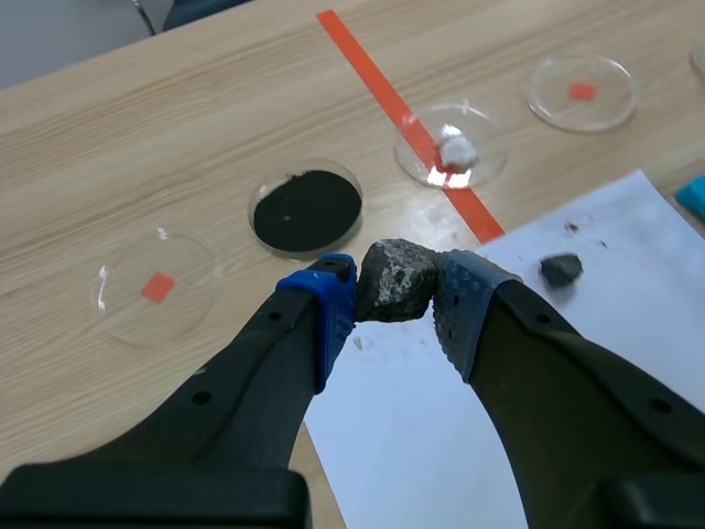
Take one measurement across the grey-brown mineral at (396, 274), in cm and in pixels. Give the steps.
Physical size ~ 2.7 cm
Endpoints: (393, 321), (400, 238)
Apparent size = sqrt((400 - 393)**2 + (321 - 238)**2) = 83 px
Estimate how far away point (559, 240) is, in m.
0.308
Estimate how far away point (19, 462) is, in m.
0.266
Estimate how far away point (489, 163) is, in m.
0.345
